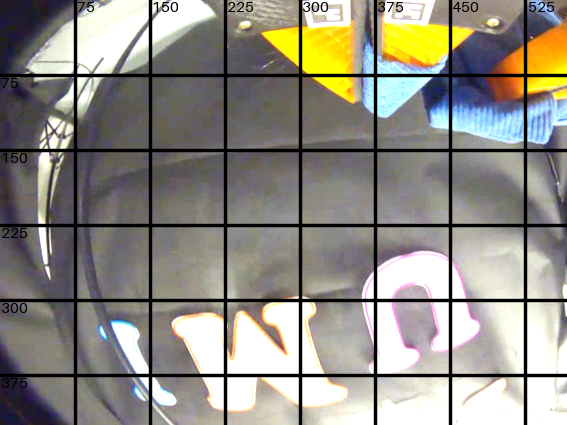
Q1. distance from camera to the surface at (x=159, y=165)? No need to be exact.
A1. about 572 millimetres

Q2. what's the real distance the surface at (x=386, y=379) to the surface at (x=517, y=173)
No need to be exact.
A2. about 660 millimetres

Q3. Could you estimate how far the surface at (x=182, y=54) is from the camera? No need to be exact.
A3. about 600 millimetres

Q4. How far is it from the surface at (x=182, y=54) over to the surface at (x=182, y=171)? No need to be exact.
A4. about 392 millimetres

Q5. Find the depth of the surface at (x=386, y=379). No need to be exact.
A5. about 491 millimetres

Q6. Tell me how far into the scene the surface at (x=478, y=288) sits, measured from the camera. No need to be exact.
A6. about 499 millimetres

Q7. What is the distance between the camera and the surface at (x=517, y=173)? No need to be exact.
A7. about 450 millimetres

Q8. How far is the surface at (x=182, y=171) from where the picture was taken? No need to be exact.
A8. about 565 millimetres

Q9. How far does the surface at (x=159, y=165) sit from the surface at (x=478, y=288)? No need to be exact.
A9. about 825 millimetres

